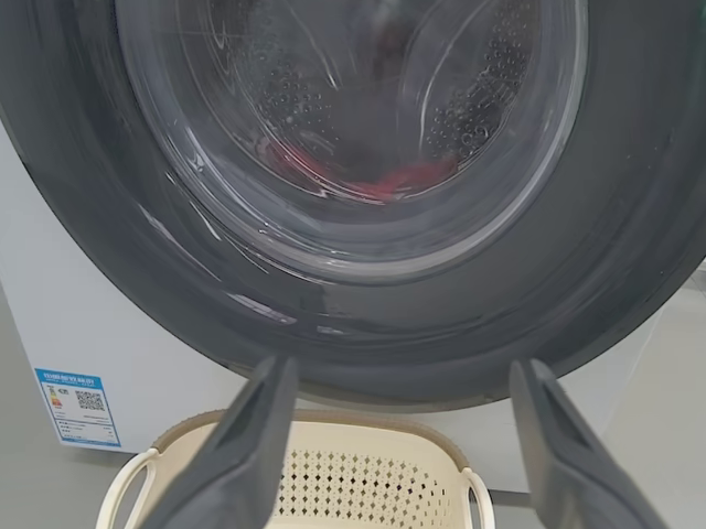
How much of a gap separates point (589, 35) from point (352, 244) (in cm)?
22.2

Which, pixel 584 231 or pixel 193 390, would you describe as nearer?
pixel 584 231

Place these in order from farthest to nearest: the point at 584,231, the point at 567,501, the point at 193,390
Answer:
1. the point at 193,390
2. the point at 584,231
3. the point at 567,501

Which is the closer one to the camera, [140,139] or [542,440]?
[542,440]

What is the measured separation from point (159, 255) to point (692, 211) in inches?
13.97

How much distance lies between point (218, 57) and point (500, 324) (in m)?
0.282

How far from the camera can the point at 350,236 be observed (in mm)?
444

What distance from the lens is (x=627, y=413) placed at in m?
0.740

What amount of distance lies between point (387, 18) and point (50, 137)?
246mm

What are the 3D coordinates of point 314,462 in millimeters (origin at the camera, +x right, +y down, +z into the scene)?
(-38, 195, 532)

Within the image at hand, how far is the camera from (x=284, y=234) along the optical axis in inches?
16.96

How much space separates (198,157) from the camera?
42.4cm

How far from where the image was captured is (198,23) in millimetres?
397

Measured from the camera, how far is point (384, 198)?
1.484 feet

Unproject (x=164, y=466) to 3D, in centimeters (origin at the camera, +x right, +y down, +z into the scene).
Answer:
(-15.7, 17.1, 46.6)

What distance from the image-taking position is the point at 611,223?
0.346m

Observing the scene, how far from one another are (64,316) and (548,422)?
1.682 feet

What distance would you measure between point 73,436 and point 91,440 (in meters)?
0.019

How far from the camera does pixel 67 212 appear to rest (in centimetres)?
41.4

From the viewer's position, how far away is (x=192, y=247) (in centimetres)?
41.7

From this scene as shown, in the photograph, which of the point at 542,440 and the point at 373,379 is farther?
the point at 373,379

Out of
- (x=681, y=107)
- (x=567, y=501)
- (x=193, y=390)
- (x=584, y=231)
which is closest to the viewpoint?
(x=567, y=501)

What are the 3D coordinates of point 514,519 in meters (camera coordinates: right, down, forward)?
(0.177, 0.284, 0.578)
